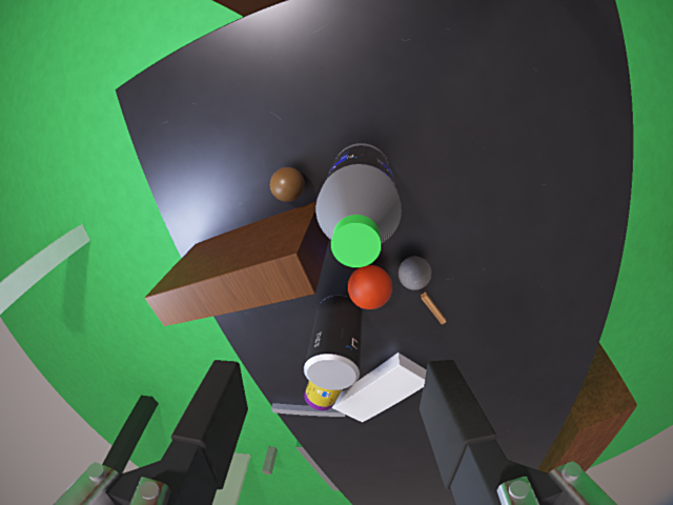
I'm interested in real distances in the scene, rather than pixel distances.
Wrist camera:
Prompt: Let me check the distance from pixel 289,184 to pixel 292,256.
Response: 106 millimetres

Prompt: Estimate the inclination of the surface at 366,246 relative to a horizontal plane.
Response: 0 deg

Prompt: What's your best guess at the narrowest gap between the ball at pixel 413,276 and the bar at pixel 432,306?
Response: 30 millimetres

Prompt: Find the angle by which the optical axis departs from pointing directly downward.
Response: 29 deg

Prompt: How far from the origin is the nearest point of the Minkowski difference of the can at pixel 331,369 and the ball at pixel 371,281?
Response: 16 millimetres

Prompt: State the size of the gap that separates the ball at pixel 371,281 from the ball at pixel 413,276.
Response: 10 millimetres

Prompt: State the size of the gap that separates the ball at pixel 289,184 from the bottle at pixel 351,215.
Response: 32 millimetres

